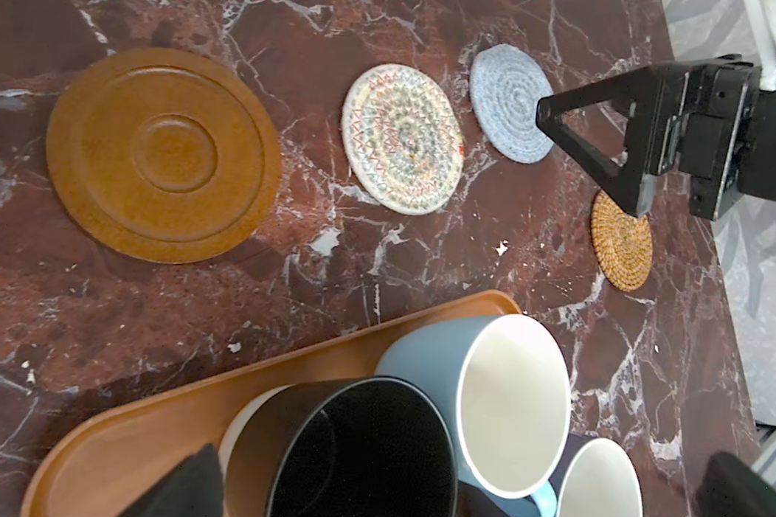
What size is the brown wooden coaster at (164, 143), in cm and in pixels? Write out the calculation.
Physical span ≈ 10.7 cm
Opposite edges: (164, 49), (164, 262)
Span in pixels = 262 - 49 = 213 px
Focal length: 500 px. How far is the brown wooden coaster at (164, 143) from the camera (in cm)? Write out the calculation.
Distance = focal length * physical span / span in pixels = 500 * 10.7 / 213 = 25.1 cm
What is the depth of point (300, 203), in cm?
31.4
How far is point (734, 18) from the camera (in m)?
0.71
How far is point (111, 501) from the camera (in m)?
0.23
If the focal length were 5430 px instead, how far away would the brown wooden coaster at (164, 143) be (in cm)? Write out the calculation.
Distance = focal length * physical span / span in pixels = 5430 * 10.7 / 213 = 272.8 cm
